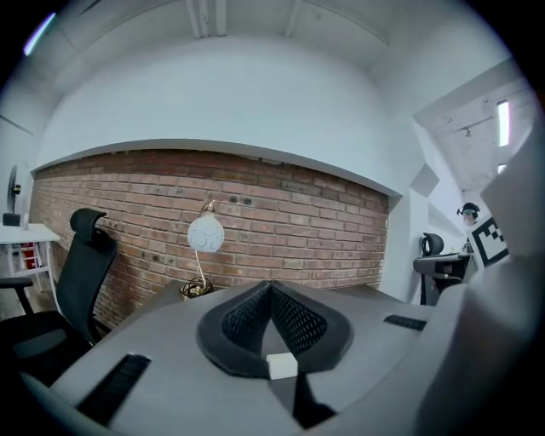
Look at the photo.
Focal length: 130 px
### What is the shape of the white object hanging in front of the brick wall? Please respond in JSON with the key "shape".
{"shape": "round"}

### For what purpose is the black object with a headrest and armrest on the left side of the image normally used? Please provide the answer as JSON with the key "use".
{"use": "sitting"}

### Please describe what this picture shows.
A wide-angle view shows a grey surface with black gripper fingers near a small white block, with a brick wall, a black office chair and a white desk in the background.

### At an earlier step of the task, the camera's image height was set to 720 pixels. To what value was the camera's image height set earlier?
720 pixels

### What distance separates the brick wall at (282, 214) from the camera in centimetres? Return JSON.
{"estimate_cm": 65.2}

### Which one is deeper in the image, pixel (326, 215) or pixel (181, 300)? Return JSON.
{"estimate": "pixel (326, 215)"}

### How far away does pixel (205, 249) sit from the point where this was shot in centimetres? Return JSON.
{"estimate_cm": 39.0}

